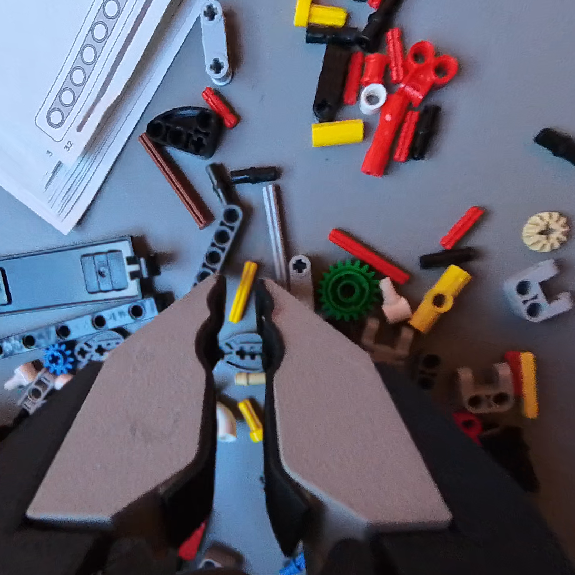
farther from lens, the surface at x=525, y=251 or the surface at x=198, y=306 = The surface at x=525, y=251.
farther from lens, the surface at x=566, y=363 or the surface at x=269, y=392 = The surface at x=566, y=363.
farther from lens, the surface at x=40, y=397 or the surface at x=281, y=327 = The surface at x=40, y=397.
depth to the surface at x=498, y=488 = 7.0 cm.
